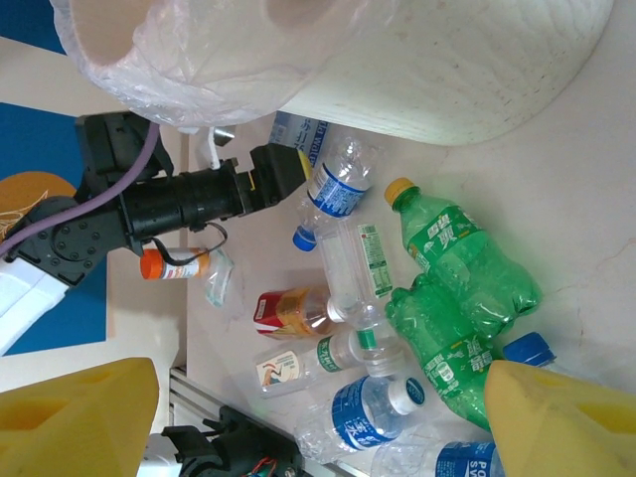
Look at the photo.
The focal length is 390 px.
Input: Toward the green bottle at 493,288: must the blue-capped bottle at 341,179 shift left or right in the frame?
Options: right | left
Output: right
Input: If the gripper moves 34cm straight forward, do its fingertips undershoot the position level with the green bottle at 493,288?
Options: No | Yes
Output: No
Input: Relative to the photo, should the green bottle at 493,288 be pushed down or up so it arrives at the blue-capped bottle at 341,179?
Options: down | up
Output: up
